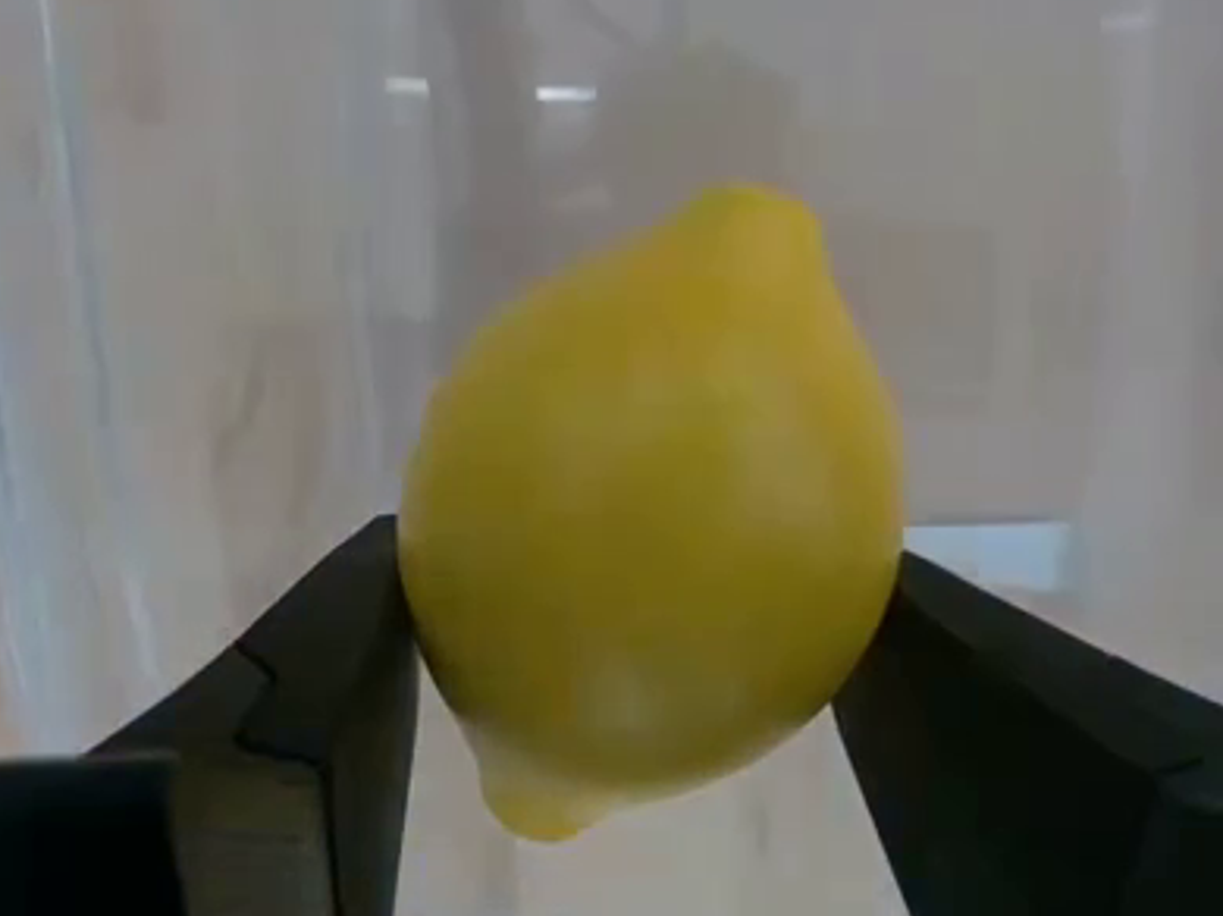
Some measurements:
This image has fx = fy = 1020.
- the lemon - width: 4.4 centimetres
